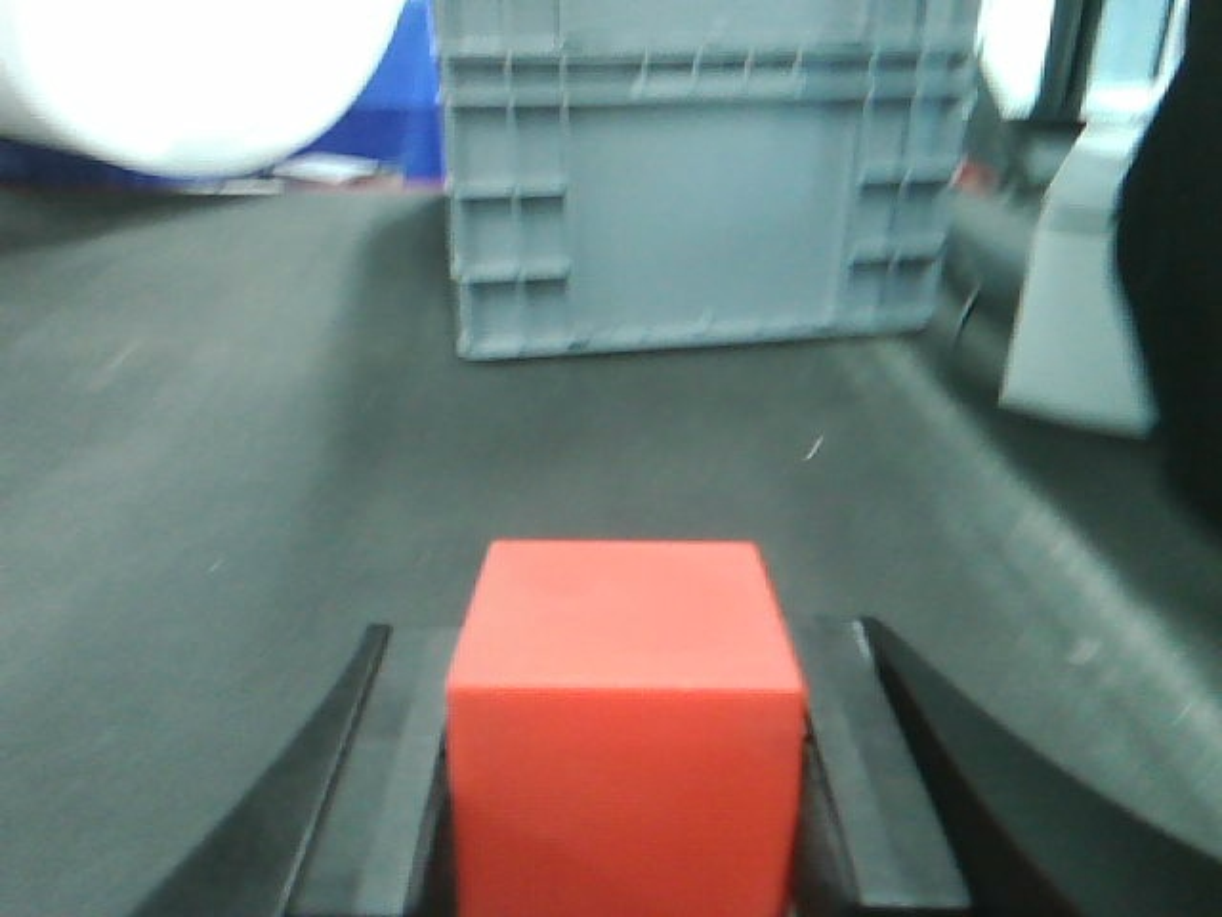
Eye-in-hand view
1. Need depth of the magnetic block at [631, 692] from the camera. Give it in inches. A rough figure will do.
I'd estimate 3 inches.
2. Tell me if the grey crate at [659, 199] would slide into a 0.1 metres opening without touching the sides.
No.
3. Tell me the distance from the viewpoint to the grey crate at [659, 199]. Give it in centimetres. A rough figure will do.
73 centimetres from the camera.
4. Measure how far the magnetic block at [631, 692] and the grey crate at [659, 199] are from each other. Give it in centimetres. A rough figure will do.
Roughly 68 centimetres.
